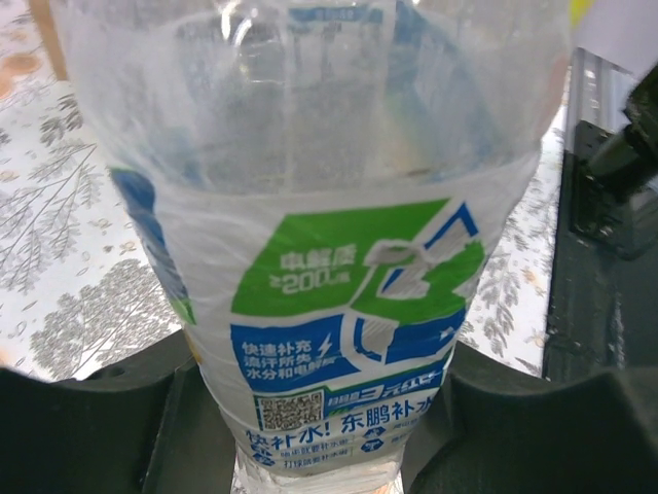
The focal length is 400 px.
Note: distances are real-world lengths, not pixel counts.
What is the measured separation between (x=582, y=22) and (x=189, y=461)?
768mm

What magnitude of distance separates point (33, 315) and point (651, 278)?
0.544 m

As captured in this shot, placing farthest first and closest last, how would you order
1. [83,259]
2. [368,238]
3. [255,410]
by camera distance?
[83,259] > [255,410] > [368,238]

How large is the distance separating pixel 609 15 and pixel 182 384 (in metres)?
0.769

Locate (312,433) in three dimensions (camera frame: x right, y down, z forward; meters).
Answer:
(-0.002, 0.034, 0.074)

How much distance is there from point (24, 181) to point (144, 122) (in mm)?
337

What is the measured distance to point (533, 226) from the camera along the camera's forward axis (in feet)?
1.327

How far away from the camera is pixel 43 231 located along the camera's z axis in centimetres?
28.7

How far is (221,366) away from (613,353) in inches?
15.80

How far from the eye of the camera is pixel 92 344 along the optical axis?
0.257 meters

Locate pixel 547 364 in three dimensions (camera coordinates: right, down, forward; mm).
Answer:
(187, 94, 330)

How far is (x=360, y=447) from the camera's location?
0.271 feet

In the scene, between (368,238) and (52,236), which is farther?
(52,236)

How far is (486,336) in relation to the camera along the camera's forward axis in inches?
12.87

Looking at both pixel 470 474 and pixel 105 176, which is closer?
pixel 470 474

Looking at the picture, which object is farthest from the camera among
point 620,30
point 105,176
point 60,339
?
point 620,30

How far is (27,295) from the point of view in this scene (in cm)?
26.3

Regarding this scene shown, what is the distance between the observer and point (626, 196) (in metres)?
0.445

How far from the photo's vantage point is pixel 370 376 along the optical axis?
0.066m

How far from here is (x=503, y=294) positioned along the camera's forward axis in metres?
0.352

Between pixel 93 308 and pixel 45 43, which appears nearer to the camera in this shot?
pixel 93 308

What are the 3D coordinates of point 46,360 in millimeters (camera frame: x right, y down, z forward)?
(-169, 68, 246)

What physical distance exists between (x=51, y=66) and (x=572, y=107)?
61.2cm
